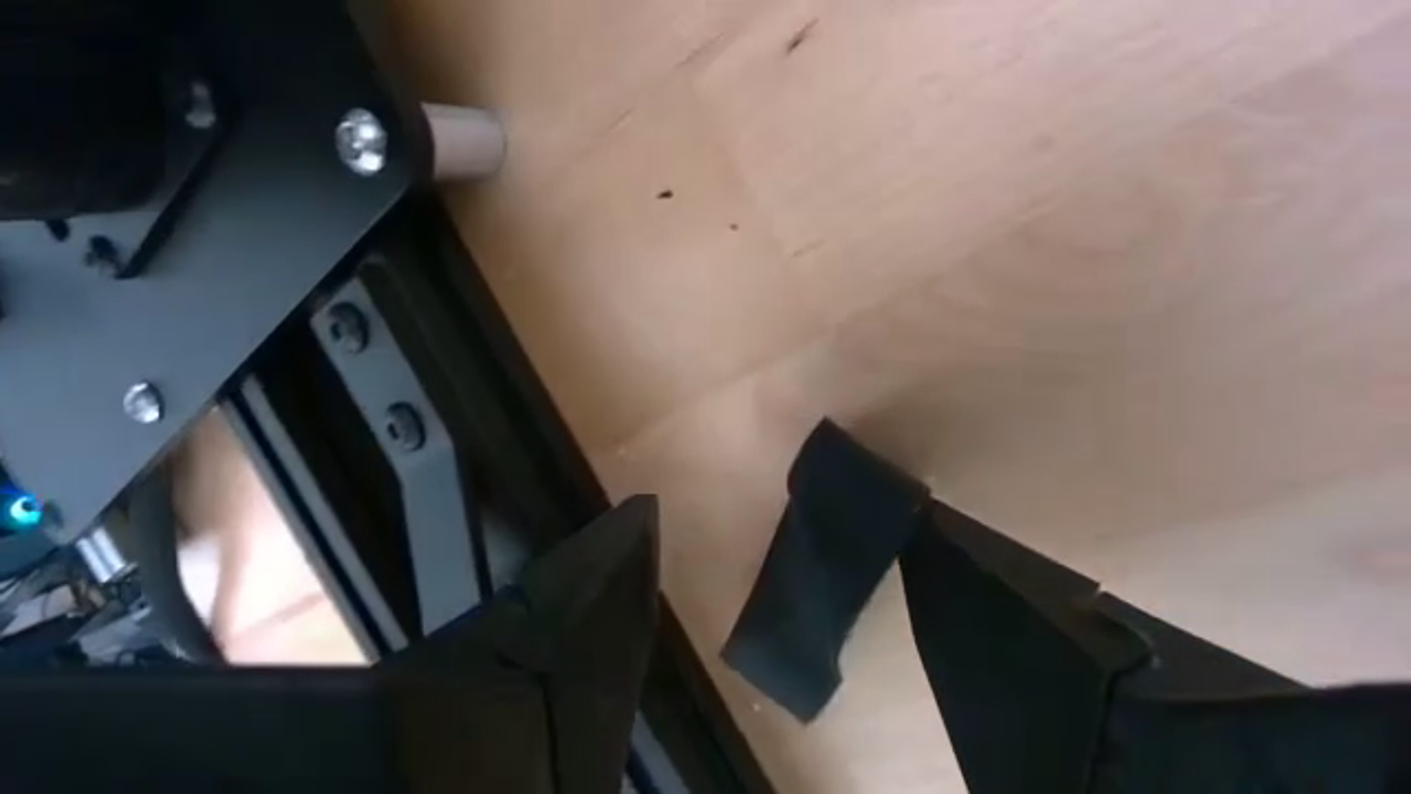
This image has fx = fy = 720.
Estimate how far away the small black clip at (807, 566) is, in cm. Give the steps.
Real size ≈ 1.7 cm
Endpoints: (770, 548), (869, 597)
Apparent size = √((869 - 770)² + (597 - 548)²) = 110 px
Depth = focal length · real size / apparent size = 720 · 1.7 / 110 = 11.1 cm
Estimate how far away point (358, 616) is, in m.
0.156
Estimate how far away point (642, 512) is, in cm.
9.7
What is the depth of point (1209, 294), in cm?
9.5
